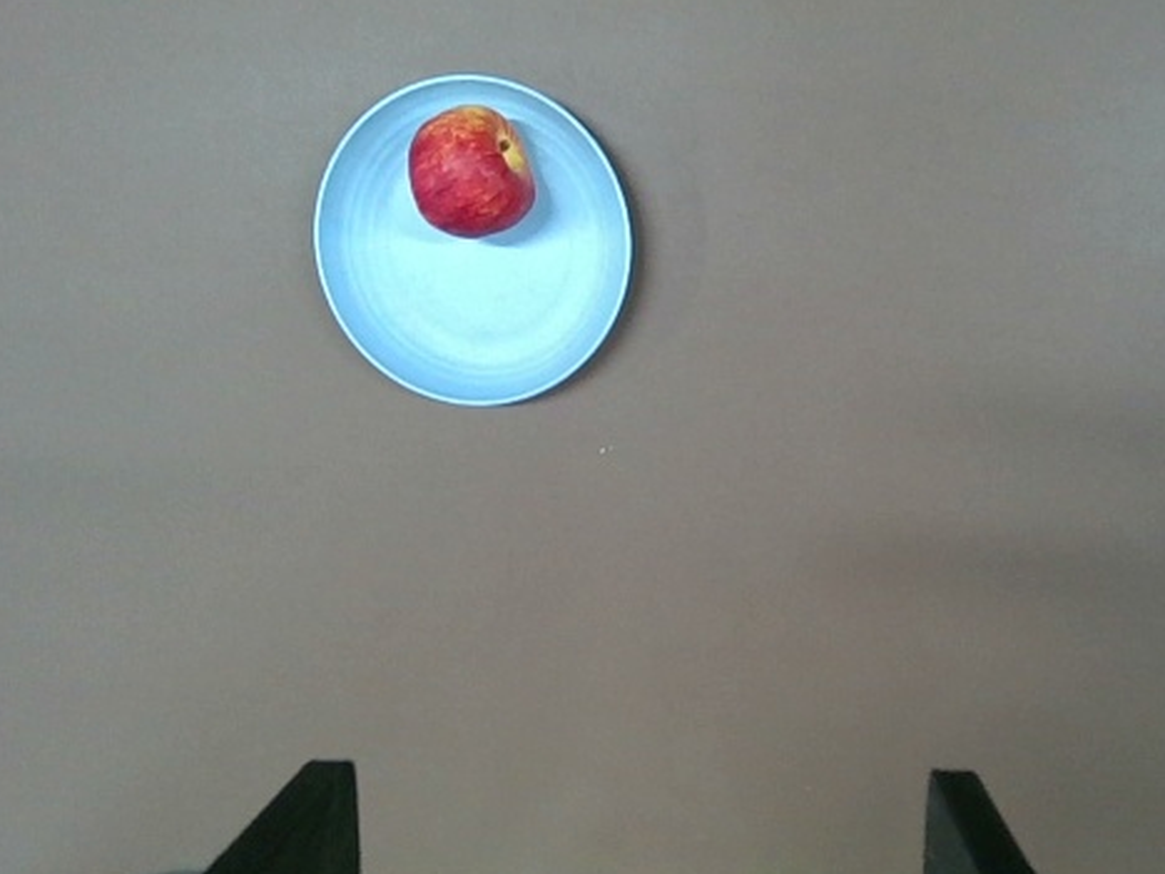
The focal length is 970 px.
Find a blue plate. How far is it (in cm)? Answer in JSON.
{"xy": [486, 310], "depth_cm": 61.9}
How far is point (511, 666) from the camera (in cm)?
68.1
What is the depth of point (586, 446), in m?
0.642
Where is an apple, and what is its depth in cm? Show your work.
Position in the image: (469, 173)
Edges: (448, 110), (490, 235)
Size in the image = √((490 - 448)² + (235 - 110)²) = 132 px
Actual size ≈ 6.8 cm
Depth = focal length · actual size / size in the image = 970 · 6.8 / 132 = 50.0 cm
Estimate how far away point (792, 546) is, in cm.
64.8
